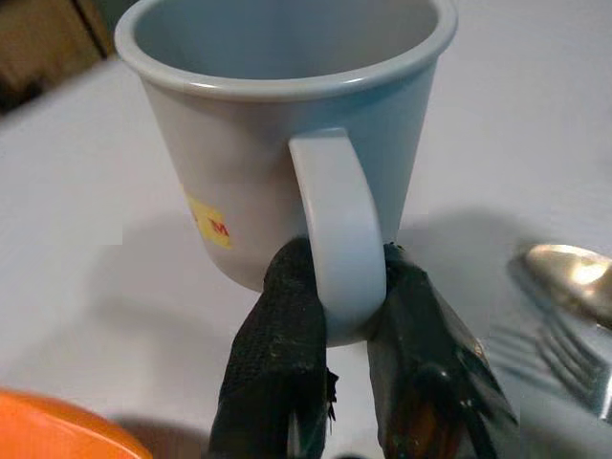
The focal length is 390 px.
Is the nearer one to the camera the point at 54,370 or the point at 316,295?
the point at 316,295

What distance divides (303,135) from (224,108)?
0.053ft

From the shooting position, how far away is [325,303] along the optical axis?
6.7 cm

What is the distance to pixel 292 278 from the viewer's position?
0.070 metres

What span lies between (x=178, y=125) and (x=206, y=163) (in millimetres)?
10

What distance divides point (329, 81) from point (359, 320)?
4.4 centimetres

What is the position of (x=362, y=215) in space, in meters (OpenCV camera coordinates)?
(0.009, -0.002, 0.067)

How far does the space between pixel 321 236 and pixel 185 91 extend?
39 mm

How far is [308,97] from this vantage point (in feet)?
0.229

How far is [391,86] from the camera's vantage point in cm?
7.6

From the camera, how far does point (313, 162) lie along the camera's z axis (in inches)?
2.83

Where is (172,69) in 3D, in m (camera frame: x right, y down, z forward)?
(-0.027, -0.031, 0.076)

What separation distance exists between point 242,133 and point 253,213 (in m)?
0.025

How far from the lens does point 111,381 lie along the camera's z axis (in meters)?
0.205

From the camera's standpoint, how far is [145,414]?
0.193m

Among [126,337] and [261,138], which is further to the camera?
[126,337]

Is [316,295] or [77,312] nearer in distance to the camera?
[316,295]

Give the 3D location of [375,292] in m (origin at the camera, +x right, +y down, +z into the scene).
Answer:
(0.011, 0.011, 0.068)

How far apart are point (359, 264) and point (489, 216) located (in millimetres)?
189

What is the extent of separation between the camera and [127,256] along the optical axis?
0.817 ft

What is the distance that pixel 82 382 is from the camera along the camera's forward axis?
0.680ft
